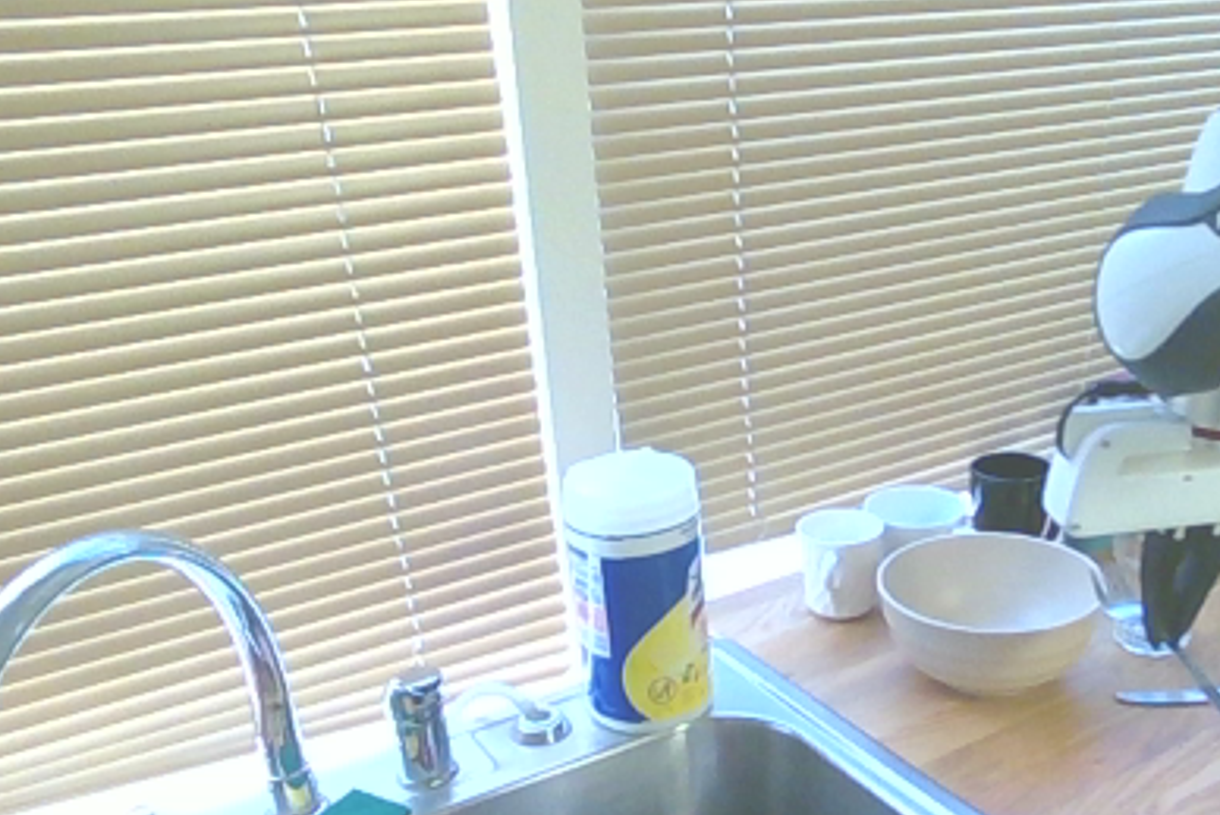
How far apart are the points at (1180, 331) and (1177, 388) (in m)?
0.036
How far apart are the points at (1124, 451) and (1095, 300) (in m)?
0.142
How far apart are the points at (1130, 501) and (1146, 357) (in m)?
0.175
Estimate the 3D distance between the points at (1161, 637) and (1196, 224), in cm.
33.9
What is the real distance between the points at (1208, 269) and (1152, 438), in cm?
19.5
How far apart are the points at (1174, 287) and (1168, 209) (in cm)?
4.0
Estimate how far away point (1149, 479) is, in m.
0.756
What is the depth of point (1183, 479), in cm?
76.1
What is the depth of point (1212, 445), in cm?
74.0
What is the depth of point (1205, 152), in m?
0.677
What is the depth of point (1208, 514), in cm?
77.6
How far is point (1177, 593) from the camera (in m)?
0.809
